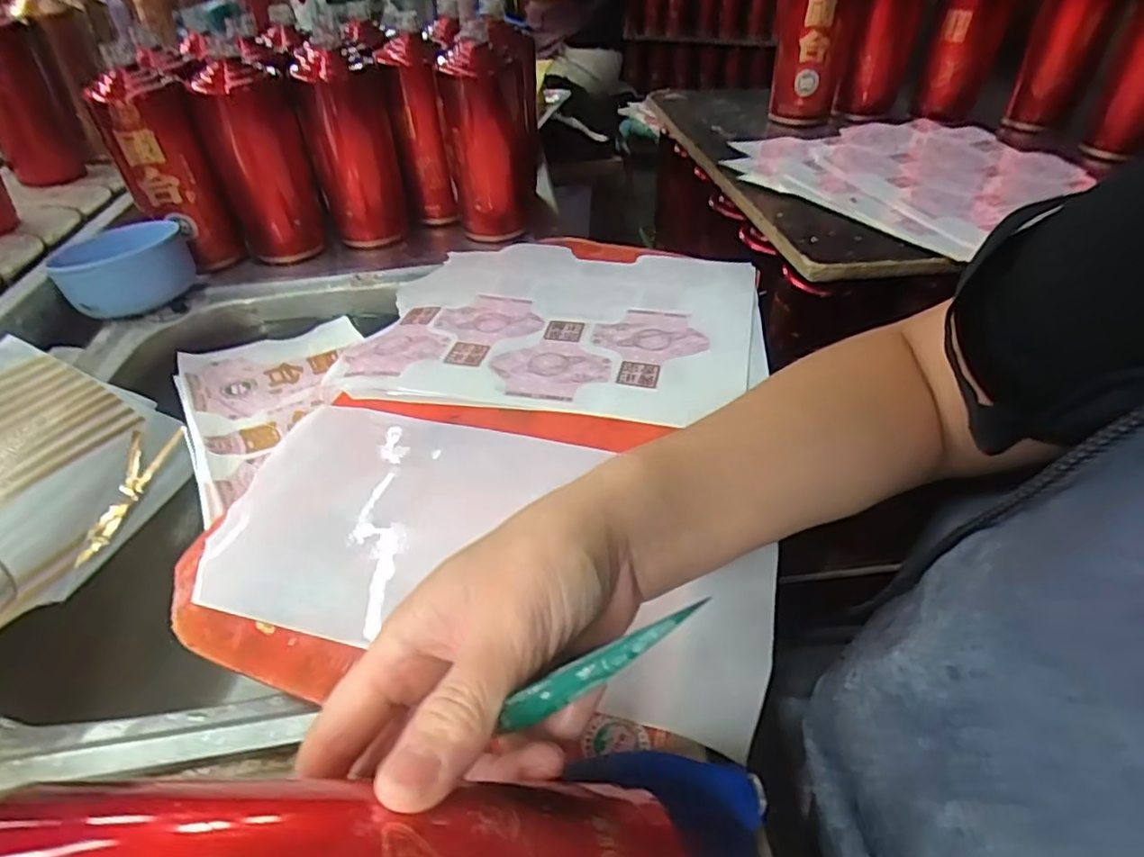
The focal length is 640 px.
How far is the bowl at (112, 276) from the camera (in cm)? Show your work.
Edge pixels: (49, 278), (185, 233)
True span ~ 12.5 cm
Span in pixels = sqrt((185 - 49)**2 + (278 - 233)**2) = 143 px
Distance = focal length * true span / span in pixels = 640 * 12.5 / 143 = 55.9 cm
